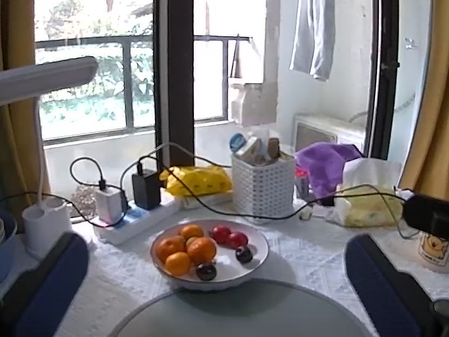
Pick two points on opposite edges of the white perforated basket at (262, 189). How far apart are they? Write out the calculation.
Physical size: about 11.7 cm
Edges: (232, 188), (293, 186)
Apparent size = sqrt((293 - 232)^2 + (188 - 186)^2) = 61 px
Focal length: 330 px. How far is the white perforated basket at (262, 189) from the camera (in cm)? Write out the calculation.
Depth = focal length * physical size / apparent size = 330 * 11.7 / 61 = 63.3 cm
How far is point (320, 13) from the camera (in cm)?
152.3
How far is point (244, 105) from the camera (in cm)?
240.3
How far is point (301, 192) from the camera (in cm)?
69.1
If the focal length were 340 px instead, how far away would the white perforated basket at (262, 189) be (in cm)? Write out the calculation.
Depth = focal length * physical size / apparent size = 340 * 11.7 / 61 = 65.2 cm
